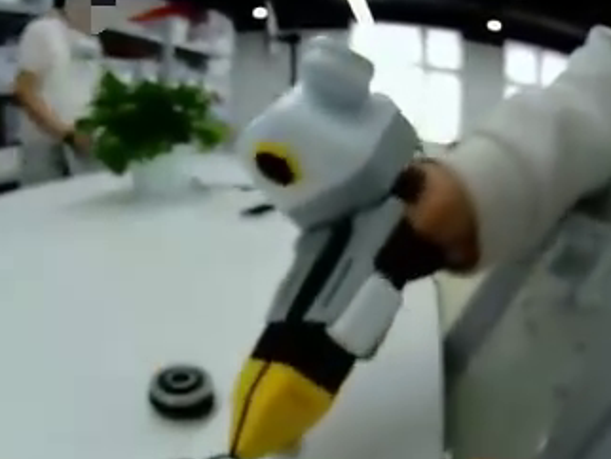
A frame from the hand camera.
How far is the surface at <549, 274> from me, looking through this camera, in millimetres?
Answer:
It's 295 mm away.
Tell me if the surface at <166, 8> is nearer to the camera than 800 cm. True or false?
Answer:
true
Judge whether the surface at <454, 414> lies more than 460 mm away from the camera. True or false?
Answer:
false
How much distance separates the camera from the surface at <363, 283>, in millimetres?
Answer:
Around 163 mm.
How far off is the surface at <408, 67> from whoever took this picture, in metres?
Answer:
Estimated at 4.971 m.
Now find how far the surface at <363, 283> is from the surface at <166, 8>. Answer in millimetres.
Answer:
Approximately 4563 mm.
